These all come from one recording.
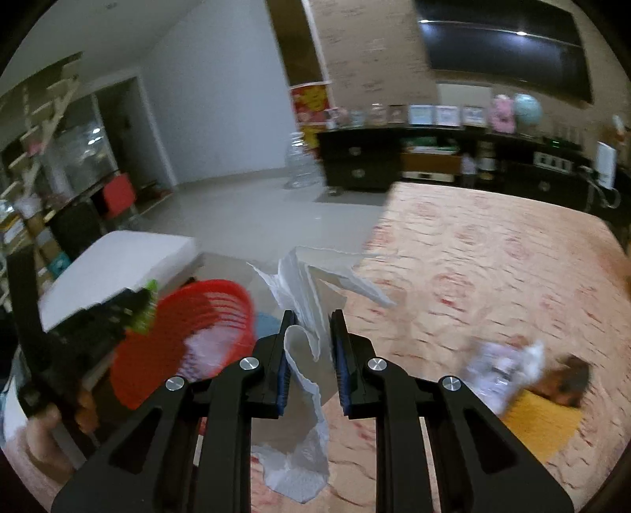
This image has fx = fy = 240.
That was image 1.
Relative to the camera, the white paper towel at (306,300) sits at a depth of 12.3 cm.
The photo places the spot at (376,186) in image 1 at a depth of 138.3 cm.
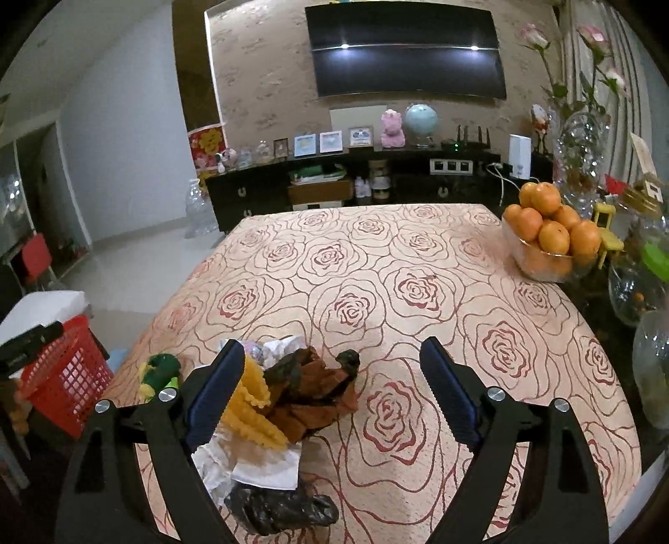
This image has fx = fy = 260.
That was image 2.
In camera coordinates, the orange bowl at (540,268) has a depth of 27.4 cm.
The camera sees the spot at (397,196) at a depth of 124.2 cm.
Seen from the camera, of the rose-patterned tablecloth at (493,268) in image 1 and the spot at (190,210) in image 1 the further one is the spot at (190,210) in image 1.
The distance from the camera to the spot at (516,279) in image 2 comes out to 31.7 cm.
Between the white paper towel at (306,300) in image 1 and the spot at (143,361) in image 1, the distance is 29.5 cm.
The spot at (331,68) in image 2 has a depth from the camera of 116.6 cm.
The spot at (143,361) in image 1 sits 25.7 cm from the camera.
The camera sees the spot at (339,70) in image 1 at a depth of 134.7 cm.
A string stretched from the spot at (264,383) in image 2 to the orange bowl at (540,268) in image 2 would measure 36.4 cm.
